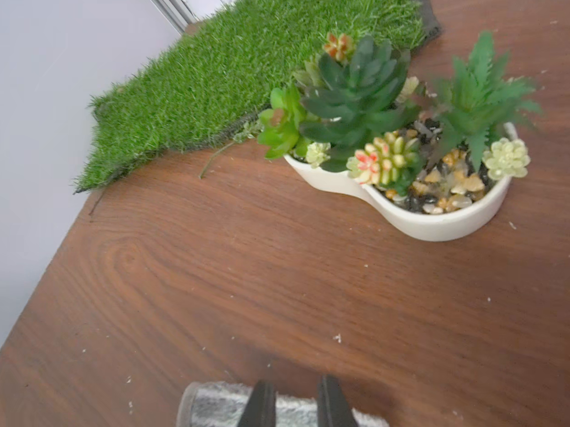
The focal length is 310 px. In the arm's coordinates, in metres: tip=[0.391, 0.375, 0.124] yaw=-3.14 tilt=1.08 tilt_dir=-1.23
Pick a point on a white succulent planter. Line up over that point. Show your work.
White succulent planter: at (444, 227)
Spot straight below the gripper: (380, 401)
Offset right in the image ≈ 0.053 m
Offset up in the image ≈ 0.077 m
Image right, in the arm's axes = (cos(yaw), sin(yaw)) = (cos(-3.14), sin(-3.14)) = (-1.000, -0.002)
Image up, in the arm's axes = (-sin(yaw), cos(yaw)) = (0.002, -1.000)
Move = offset right × image right + offset up × image up = 0.053 × (-1.000, -0.002) + 0.077 × (0.002, -1.000) = (-0.053, -0.077) m
Target = tip + move = (0.391, 0.375) + (-0.053, -0.077) = (0.338, 0.298) m
Length of the move = √((-0.053)² + (-0.077)²) = 0.093 m
Lined up to begin with (within 0.02 m)? 0.093 ≥ 0.02, so no
